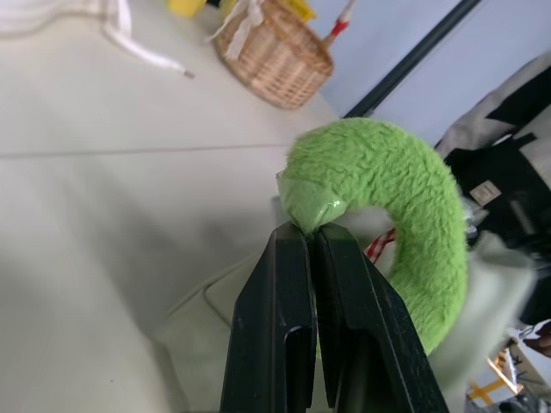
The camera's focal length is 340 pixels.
1. Checking: how far is point x=60, y=205 from my camera right now, in mm? No need to be exact.
213 mm
2. In this picture, how far from the camera is point x=115, y=388, in mm? No need to be exact.
168 mm
3. Tell me the distance from the viewpoint to point x=283, y=187. Give it in mm. No need to be exact.
92 mm
